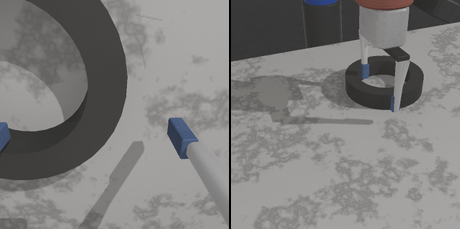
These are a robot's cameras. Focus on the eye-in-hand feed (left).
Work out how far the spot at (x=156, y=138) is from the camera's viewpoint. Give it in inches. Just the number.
5.7

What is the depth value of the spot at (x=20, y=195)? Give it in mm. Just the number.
158

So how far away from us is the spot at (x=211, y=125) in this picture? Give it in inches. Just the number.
5.6

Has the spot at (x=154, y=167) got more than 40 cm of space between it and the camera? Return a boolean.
False

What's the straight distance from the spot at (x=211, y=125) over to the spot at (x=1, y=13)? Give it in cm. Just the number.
13.6

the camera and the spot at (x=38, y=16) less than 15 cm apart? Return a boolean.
True

